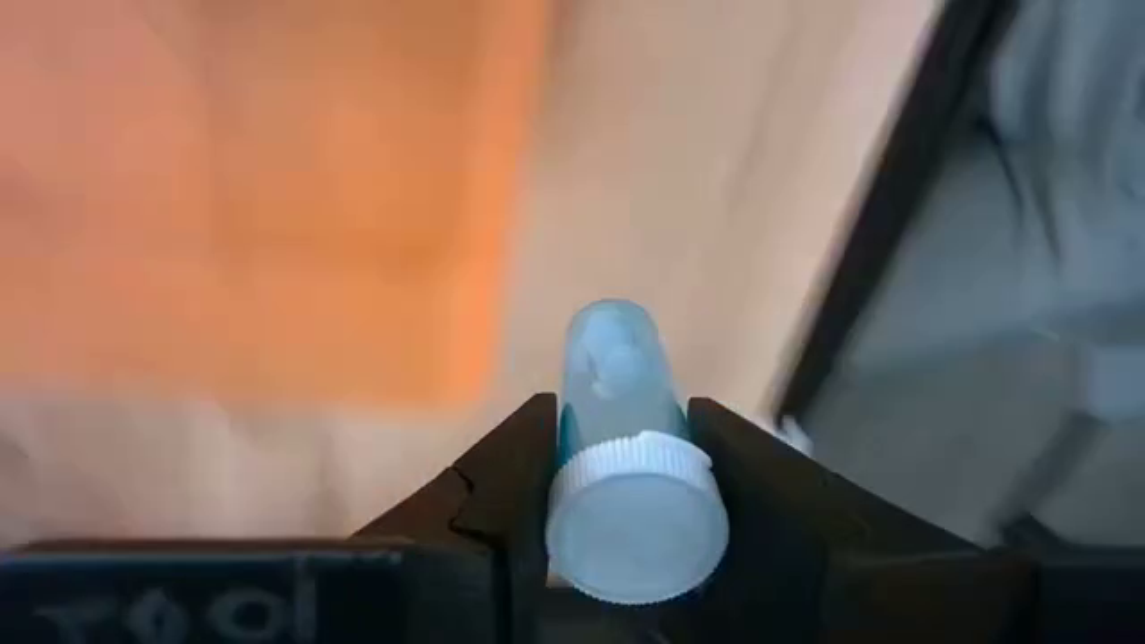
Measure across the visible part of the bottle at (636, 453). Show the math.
Actual size ≈ 2.3 cm
Endpoints: (558, 445), (710, 461)
Size in pixels = √((710 - 558)² + (461 - 445)²) = 153 px
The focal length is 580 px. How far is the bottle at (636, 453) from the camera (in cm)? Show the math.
Depth = focal length · actual size / size in pixels = 580 · 2.3 / 153 = 8.7 cm
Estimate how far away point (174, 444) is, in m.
0.229
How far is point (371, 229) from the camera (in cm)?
19.7
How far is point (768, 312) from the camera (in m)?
0.241
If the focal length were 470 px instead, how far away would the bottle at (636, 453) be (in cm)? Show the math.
Depth = focal length · actual size / size in pixels = 470 · 2.3 / 153 = 7.1 cm
